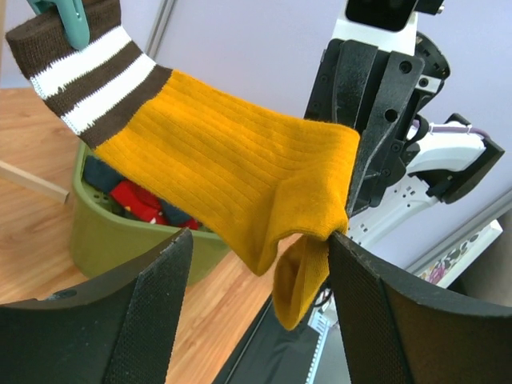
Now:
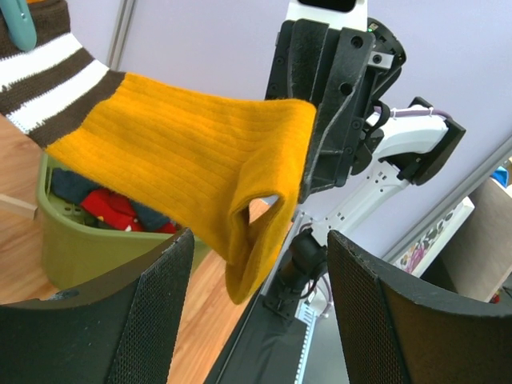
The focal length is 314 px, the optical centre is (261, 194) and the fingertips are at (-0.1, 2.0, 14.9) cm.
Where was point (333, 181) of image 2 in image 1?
[367, 201]
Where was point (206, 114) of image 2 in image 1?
[248, 124]
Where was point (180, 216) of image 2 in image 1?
[214, 224]
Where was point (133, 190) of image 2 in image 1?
[172, 195]
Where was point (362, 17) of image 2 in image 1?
[412, 37]
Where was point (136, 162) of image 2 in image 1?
[177, 167]
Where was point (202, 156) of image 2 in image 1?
[241, 168]
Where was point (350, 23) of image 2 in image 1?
[398, 44]
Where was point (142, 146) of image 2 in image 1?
[184, 152]
